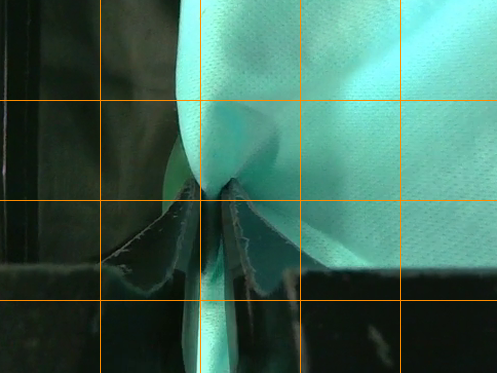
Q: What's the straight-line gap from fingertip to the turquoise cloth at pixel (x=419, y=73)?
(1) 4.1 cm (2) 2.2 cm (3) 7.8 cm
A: 3
